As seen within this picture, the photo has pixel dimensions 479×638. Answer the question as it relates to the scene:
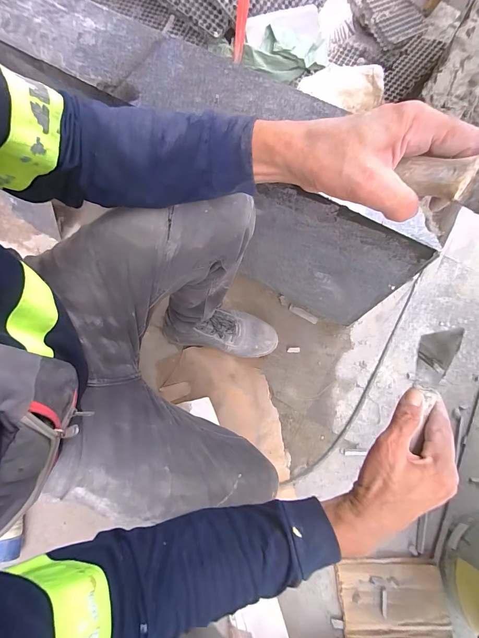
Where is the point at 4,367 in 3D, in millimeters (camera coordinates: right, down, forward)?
(-164, 34, 212)

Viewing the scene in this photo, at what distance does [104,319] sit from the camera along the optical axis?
421 millimetres

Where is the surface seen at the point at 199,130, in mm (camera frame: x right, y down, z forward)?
(-35, -162, 262)

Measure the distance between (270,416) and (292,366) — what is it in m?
0.141

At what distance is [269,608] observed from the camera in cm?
67.6

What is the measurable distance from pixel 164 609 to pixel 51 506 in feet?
1.974

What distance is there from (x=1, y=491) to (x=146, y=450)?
0.200 meters

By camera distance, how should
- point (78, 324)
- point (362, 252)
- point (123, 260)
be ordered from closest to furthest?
point (123, 260), point (78, 324), point (362, 252)

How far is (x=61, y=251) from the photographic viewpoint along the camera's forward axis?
1.349 ft

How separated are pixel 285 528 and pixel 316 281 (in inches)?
19.95

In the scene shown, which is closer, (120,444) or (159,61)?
(120,444)

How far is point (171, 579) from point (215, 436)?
242 millimetres

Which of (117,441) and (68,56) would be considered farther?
(68,56)

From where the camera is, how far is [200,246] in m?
0.359

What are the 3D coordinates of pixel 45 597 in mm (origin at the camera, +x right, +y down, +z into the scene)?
(-128, 184, 202)

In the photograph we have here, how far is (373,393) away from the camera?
787 millimetres

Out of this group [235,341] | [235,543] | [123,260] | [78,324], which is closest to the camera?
[235,543]

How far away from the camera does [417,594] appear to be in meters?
0.658

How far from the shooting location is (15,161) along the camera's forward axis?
251mm

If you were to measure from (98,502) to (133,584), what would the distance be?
0.203 metres

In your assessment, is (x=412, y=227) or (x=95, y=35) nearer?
(x=412, y=227)

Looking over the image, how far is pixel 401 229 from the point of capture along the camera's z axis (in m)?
0.438

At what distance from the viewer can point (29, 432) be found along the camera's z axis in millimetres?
229
